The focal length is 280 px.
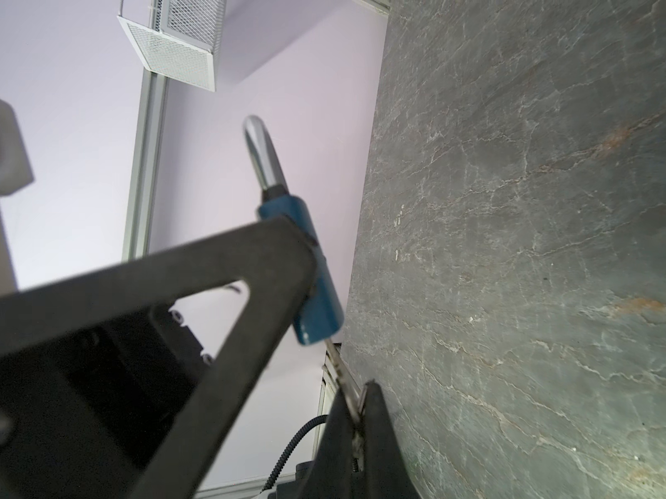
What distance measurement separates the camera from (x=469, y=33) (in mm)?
307

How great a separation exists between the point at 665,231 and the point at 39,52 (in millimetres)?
749

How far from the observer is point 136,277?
0.200ft

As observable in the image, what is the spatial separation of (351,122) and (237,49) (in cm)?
24.4

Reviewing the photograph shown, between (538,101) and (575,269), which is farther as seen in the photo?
(538,101)

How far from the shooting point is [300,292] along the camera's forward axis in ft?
0.210

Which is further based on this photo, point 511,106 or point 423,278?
point 423,278

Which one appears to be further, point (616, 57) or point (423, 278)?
point (423, 278)

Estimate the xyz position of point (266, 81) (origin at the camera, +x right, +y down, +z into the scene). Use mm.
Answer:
(-124, -303, 542)

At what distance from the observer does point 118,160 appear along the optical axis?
0.492 m

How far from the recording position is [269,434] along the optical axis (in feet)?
2.152

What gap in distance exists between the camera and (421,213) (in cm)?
36.4

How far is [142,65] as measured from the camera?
0.485 metres

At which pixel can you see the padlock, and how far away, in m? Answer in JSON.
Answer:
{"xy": [319, 293], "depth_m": 0.070}

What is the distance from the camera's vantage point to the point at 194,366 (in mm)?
110

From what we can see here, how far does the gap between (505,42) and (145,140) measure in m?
0.532

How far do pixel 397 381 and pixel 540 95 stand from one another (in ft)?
1.124

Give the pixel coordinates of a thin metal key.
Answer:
[335, 359]

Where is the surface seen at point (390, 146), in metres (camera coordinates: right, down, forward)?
(0.101, -0.164, 0.467)
